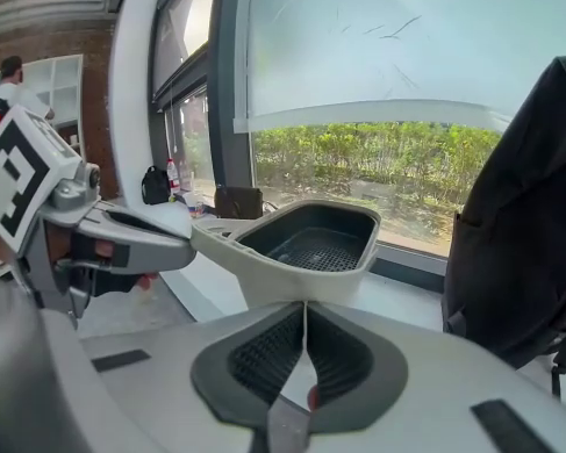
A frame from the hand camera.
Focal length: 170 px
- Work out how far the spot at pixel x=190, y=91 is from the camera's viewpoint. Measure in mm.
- 685 millimeters
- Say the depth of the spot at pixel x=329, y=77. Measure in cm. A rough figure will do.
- 34 centimeters
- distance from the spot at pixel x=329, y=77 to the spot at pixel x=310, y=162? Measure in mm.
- 242 millimeters
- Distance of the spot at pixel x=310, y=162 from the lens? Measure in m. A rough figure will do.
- 0.51 meters
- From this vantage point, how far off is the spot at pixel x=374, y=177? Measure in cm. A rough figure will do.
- 41 centimeters
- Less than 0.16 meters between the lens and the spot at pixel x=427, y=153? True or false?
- false
